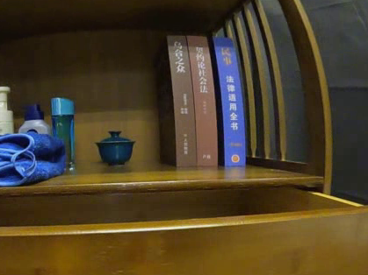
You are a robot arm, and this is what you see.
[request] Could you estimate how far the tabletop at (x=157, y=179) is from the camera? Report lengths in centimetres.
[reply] It's about 29.2 centimetres away.
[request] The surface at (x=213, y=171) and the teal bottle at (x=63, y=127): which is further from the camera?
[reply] The teal bottle at (x=63, y=127) is further away.
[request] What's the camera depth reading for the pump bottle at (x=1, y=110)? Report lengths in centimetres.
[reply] 44.3 centimetres from the camera.
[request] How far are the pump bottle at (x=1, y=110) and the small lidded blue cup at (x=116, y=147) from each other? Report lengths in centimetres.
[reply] 22.5 centimetres
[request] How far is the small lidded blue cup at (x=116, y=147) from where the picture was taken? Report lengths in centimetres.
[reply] That's 49.7 centimetres.
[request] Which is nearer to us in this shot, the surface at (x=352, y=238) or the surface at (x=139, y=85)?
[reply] the surface at (x=352, y=238)
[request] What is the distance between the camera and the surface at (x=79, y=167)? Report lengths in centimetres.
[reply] Estimated at 45.2 centimetres.
